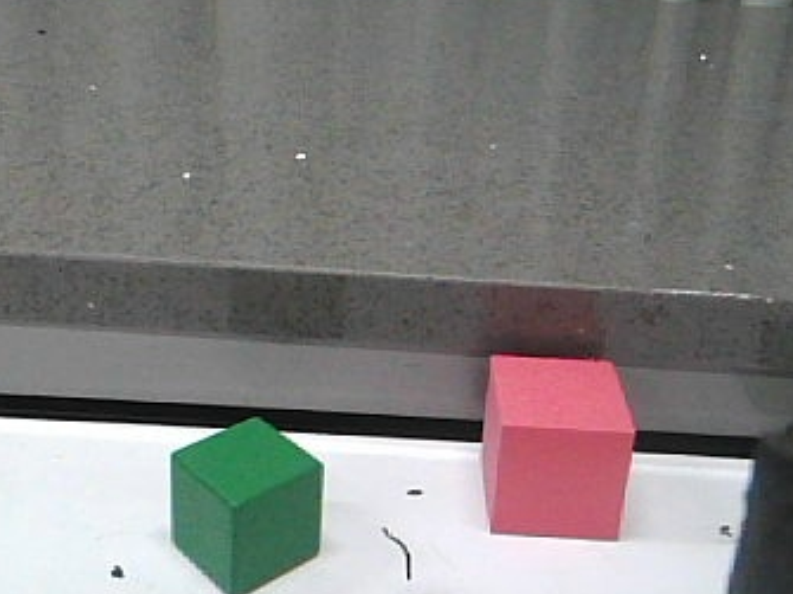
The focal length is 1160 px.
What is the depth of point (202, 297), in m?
0.575
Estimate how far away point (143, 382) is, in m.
0.599
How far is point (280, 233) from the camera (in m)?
0.601
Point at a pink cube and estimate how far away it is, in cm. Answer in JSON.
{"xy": [557, 431], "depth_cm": 51.1}
